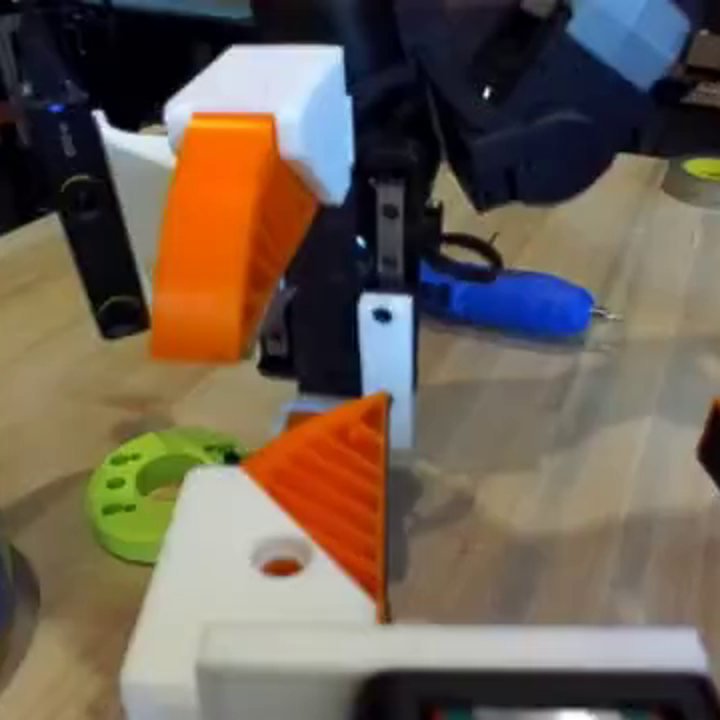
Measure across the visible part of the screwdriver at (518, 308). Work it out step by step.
Physical size ≈ 4.5 cm
Endpoints: (515, 332), (523, 271)
Size in pixels = √((523 − 515)² + (332 − 271)²) = 62 px
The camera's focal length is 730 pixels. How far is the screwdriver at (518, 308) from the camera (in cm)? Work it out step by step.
Depth = focal length × physical size / size in pixels = 730 × 4.5 / 62 = 53.0 cm
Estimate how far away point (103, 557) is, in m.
0.366
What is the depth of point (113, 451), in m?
0.403
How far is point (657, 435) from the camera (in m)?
0.451
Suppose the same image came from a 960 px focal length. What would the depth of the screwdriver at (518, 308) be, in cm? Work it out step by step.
Depth = focal length × physical size / size in pixels = 960 × 4.5 / 62 = 69.7 cm
